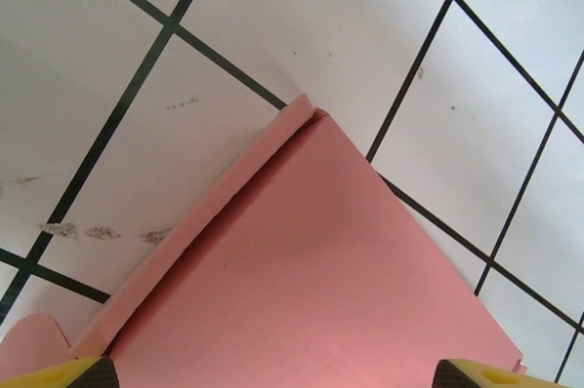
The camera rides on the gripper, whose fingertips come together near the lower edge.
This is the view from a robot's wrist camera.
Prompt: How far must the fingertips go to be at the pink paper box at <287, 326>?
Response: About 0.028 m straight-line.

